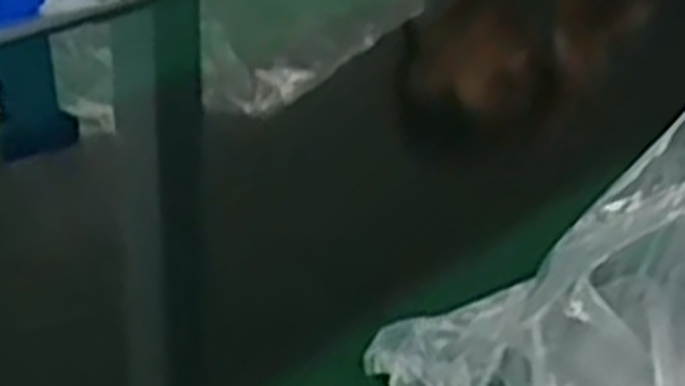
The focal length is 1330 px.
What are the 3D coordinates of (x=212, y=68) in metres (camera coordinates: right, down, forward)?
(-0.089, -0.086, 0.914)

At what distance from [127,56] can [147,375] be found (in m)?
0.226

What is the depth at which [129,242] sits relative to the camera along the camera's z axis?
2.789 ft

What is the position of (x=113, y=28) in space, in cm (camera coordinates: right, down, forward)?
(-13.7, -9.8, 79.3)

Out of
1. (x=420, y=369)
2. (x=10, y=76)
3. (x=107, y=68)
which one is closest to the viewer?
(x=420, y=369)

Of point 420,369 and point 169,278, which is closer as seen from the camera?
point 420,369

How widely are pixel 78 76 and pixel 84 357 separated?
192mm

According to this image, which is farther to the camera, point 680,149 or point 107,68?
point 107,68

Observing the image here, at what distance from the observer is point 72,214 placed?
857mm

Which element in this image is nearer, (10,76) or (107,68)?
(10,76)

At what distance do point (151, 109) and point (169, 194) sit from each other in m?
0.058

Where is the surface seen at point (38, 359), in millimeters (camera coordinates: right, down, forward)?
(-206, 113, 891)

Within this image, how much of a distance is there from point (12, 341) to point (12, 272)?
0.163 feet

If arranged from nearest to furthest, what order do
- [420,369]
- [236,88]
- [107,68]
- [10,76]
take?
[420,369]
[10,76]
[107,68]
[236,88]

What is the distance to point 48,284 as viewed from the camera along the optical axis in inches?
34.56

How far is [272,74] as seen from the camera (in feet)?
3.059

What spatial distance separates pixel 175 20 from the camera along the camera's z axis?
2.584ft

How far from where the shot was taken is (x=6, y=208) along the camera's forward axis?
2.822ft

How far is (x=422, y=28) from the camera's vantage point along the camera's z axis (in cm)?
185.9

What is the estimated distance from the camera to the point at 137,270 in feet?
2.812

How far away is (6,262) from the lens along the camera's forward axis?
87.2 cm

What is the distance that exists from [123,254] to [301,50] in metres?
0.209
